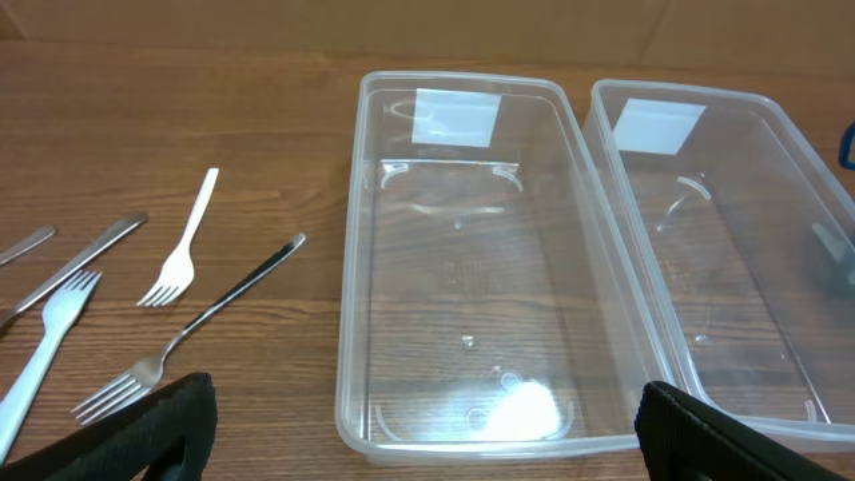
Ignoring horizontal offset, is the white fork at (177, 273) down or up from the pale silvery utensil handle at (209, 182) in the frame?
down
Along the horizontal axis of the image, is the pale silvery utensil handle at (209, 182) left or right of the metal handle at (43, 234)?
right
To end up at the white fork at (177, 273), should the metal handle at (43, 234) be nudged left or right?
right
